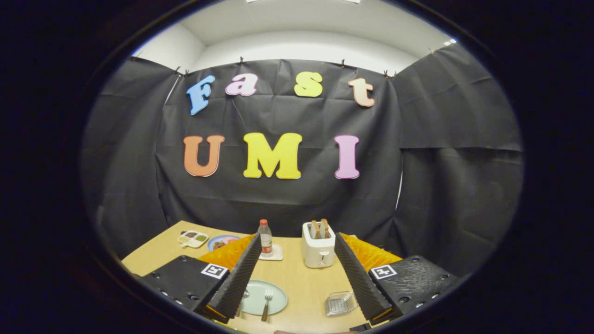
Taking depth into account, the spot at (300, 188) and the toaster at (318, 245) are 17 in apart.
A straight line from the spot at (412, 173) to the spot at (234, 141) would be 44 in long.
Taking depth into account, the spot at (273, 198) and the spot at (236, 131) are 20 in apart.
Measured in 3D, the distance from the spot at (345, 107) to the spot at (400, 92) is 19 in.
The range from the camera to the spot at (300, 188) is 34 in.
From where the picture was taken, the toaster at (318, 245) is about 19 in away.
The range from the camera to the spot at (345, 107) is 33 in.
